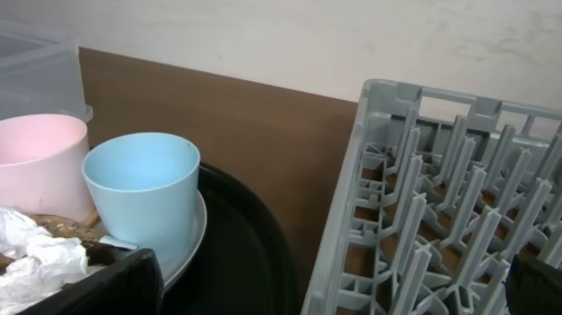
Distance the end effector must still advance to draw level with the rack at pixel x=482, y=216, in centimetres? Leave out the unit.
15.9
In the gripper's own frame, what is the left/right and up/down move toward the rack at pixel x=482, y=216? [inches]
right 4.6, then down 4.0
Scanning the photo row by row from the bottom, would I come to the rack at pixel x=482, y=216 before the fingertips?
no
